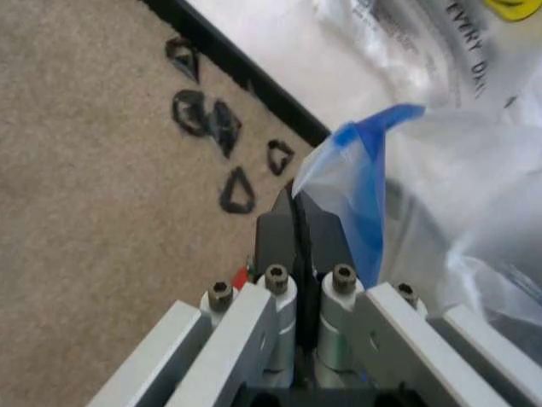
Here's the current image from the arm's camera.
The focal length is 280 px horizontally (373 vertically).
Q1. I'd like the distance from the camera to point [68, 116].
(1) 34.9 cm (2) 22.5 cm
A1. 1

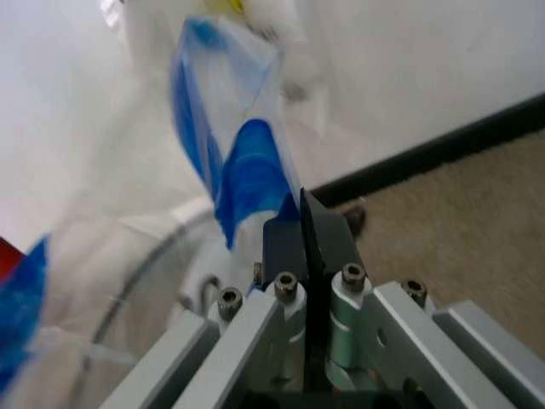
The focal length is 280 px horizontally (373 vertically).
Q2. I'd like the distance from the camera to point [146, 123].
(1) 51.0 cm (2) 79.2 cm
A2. 1

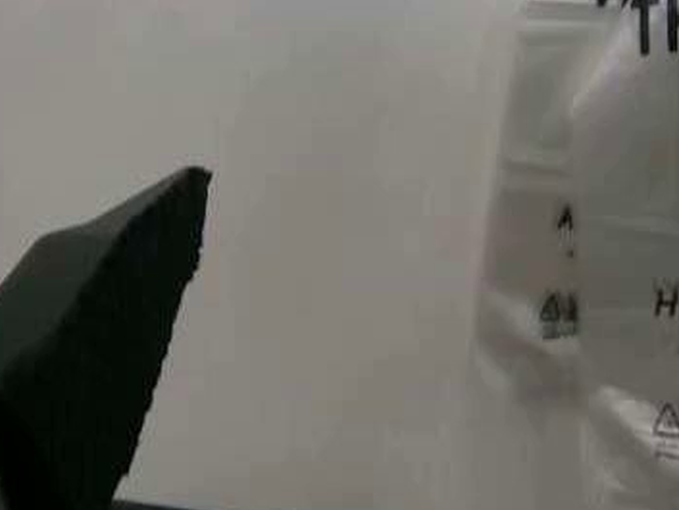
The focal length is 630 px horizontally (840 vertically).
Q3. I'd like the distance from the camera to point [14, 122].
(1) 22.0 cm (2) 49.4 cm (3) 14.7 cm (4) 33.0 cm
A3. 2

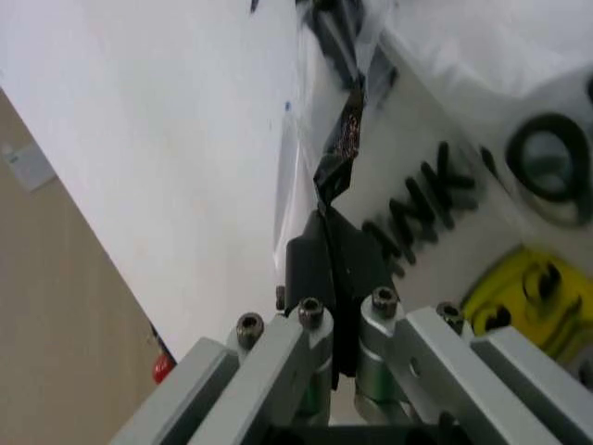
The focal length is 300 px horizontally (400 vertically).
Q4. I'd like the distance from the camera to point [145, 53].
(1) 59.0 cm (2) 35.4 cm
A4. 2

